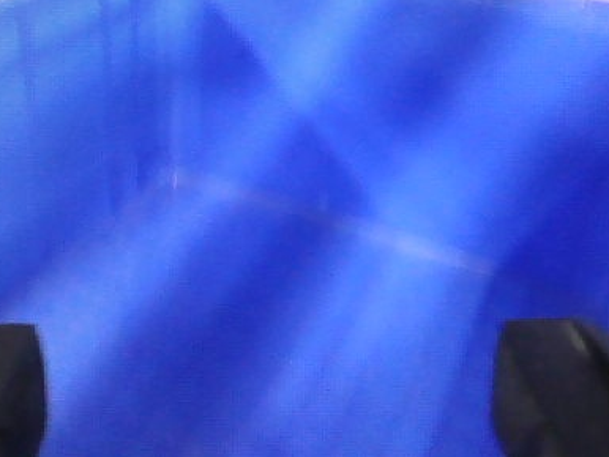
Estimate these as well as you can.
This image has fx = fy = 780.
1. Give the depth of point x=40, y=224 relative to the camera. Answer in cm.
40.7 cm
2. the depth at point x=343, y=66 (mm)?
447 mm
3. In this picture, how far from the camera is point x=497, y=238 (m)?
0.453 m
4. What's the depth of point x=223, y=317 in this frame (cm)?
40.8 cm
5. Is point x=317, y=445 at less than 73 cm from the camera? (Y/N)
Y
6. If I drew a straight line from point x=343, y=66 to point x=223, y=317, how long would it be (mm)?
159 mm
